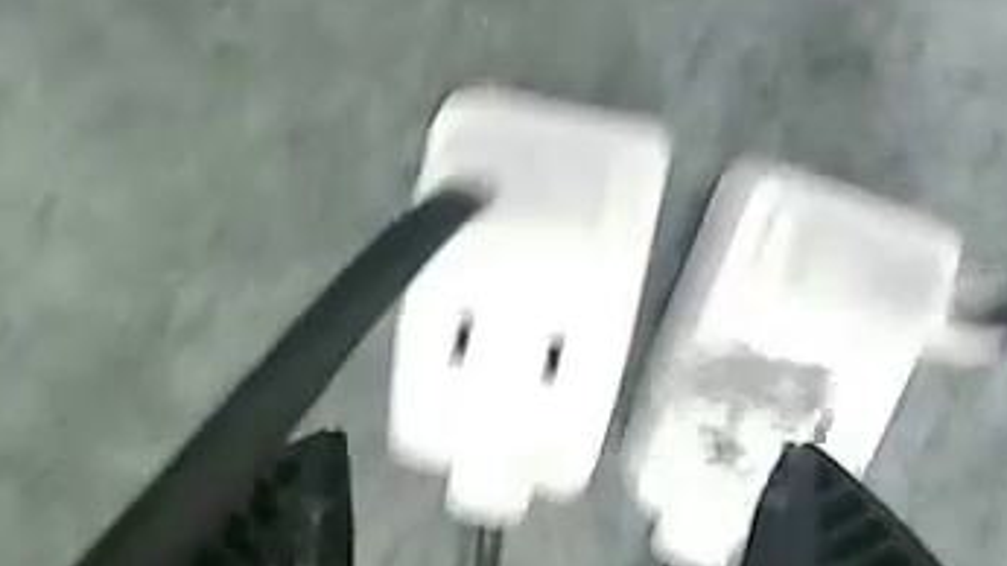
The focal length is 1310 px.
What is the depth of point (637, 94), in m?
0.187
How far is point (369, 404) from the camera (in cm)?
19.5
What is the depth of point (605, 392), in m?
0.168
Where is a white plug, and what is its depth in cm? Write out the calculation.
Position in the image: (515, 328)
Edge pixels: (470, 519), (558, 103)
Apparent size = sqrt((558 - 470)^2 + (519 - 103)^2) = 425 px
True size: about 5.8 cm
Depth = focal length * true size / apparent size = 1310 * 5.8 / 425 = 17.9 cm
